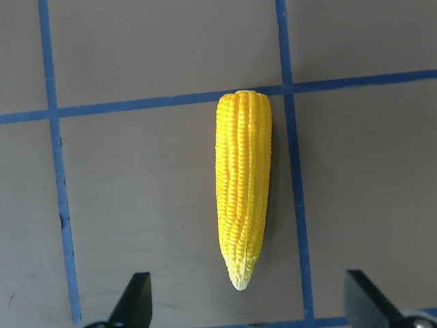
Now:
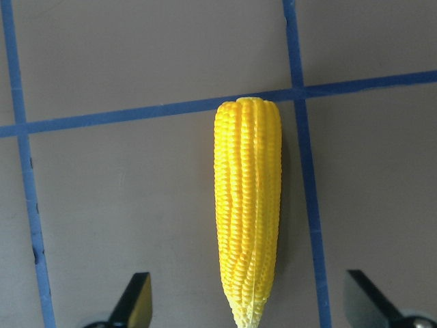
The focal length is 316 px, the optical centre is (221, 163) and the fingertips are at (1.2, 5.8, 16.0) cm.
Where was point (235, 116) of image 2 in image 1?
[233, 105]
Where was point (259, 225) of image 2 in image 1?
[251, 195]
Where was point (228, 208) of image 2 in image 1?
[226, 181]
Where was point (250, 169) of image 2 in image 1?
[245, 149]
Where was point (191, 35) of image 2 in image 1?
[199, 38]
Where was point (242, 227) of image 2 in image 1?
[237, 196]
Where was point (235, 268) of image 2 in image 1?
[231, 231]
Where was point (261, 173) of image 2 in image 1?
[254, 152]
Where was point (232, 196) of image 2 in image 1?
[229, 170]
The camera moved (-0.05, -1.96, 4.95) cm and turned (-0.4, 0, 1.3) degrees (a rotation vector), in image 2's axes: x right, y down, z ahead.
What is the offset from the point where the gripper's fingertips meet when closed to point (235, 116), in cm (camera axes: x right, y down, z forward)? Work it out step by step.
In image 1: (233, 105)
Lens distortion: small
Without the rotation = (233, 105) rotated by (0.4, 0, -1.3) degrees = (232, 102)
Shift in y = 102 - 116 = -14 px
Pixels from centre = 102 - 163 = -61 px
Depth = (focal length * move down - pixels from centre * move ahead) / shift = (316 * (-1.96) - (-61) * 4.95) / (-14) = (-619.36 - (-301.95)) / (-14) = -317.41 / (-14) = 22.7 cm
Right of the camera = (x - centre x) * depth / focal length = (235 - 221) * 22.7 / 316 = 1.0 cm
Down from the camera = (y - centre y) * depth / focal length = (116 - 163) * 22.7 / 316 = -3.4 cm
From the fingertips = (right, down, depth) - fingertips = (1.0, -3.4, 22.7) - (1.2, 5.8, 16.0) = (-0.2, -9.2, 6.7) cm
Between the fingers? no
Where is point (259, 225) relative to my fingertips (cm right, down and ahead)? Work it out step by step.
In image 1: (251, 195)
Lens distortion: small
Without the rotation = (251, 195) rotated by (0.4, 0, -1.3) degrees = (252, 192)
Shift in y = 192 - 225 = -33 px
Pixels from centre = 192 - 163 = 29 px
Depth = (focal length * move down - pixels from centre * move ahead) / shift = (316 * (-1.96) - 29 * 4.95) / (-33) = (-619.36 - 143.55) / (-33) = -762.91 / (-33) = 23.1 cm
Right of the camera = (x - centre x) * depth / focal length = (259 - 221) * 23.1 / 316 = 2.8 cm
Down from the camera = (y - centre y) * depth / focal length = (225 - 163) * 23.1 / 316 = 4.5 cm
From the fingertips = (right, down, depth) - fingertips = (2.8, 4.5, 23.1) - (1.2, 5.8, 16.0) = (1.6, -1.3, 7.1) cm
Between the fingers? no
